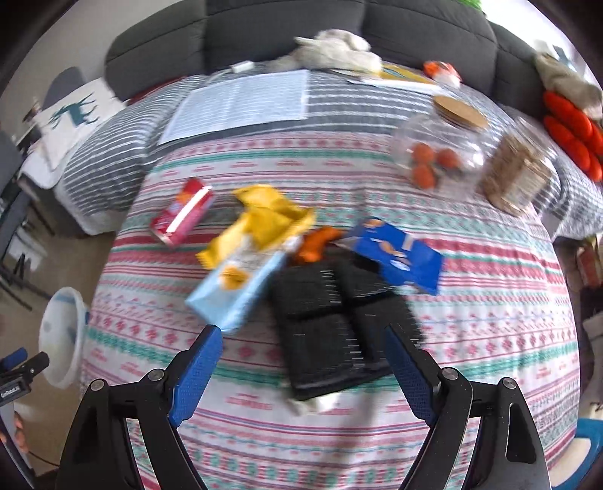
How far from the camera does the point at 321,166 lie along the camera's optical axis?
316mm

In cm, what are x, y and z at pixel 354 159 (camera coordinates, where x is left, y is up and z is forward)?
(-7.7, 15.9, 31.8)

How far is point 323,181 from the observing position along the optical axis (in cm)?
30.1

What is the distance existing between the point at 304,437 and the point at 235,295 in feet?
0.457

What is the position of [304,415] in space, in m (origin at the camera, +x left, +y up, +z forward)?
(-0.001, -0.129, 0.171)

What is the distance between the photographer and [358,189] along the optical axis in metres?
0.290

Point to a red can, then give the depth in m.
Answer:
(181,219), 0.236 m

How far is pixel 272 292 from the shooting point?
18.9 centimetres

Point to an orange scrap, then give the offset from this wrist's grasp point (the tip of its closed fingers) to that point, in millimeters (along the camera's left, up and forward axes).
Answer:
(317,245), offset (-12, 56, 99)

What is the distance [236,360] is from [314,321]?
0.305ft

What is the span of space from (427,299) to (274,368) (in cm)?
16.4

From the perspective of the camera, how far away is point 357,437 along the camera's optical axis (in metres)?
0.153

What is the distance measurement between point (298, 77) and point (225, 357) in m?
0.512

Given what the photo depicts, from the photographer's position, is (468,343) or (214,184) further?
(214,184)

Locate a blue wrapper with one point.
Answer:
(396, 253)

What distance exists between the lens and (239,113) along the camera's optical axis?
13.55 inches

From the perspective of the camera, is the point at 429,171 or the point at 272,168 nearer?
the point at 429,171

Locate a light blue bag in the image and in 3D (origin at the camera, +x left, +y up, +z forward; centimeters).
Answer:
[234,294], at (5.9, -2.5, 19.3)

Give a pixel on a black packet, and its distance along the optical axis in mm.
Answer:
(332, 317), 162 mm

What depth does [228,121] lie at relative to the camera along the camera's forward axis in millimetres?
341

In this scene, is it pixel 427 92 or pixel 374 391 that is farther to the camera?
pixel 427 92

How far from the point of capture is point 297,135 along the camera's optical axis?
13.52 inches

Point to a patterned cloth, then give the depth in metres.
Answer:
[490,320], 0.191 metres
